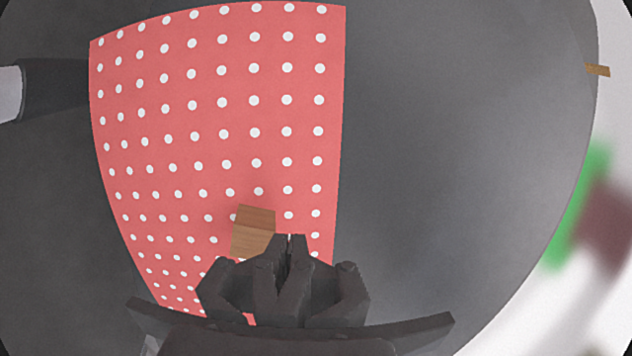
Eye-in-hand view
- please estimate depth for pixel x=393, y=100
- 19.0 cm
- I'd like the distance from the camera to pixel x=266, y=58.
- 15.7 cm
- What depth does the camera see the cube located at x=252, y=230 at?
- 17.1 cm
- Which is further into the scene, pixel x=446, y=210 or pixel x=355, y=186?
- pixel x=446, y=210
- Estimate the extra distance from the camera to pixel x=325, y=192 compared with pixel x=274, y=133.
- 2.9 cm
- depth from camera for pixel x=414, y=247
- 26.9 cm
